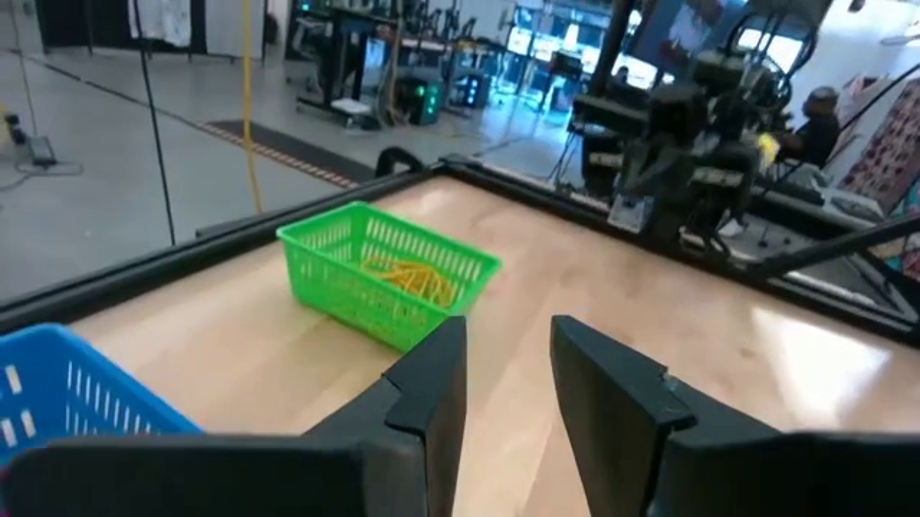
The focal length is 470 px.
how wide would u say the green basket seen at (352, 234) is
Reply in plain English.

It measures about 15.3 cm.

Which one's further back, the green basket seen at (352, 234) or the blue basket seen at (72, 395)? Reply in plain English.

That's the green basket.

